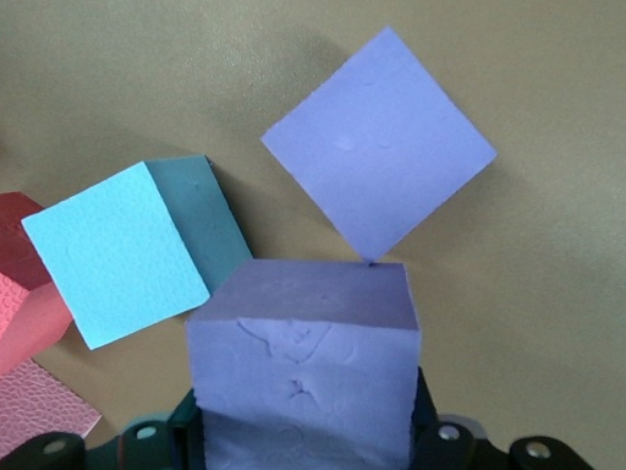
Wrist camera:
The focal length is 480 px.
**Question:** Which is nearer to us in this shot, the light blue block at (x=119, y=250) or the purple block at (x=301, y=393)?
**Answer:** the purple block

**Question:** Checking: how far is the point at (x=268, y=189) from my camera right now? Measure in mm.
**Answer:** about 239 millimeters

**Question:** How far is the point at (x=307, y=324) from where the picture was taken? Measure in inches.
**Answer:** about 4.7 inches

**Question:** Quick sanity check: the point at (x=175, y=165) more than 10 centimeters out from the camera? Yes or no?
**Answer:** yes

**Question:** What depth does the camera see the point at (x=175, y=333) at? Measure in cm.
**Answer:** about 26.2 centimeters

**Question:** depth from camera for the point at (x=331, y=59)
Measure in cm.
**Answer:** about 22.2 centimeters

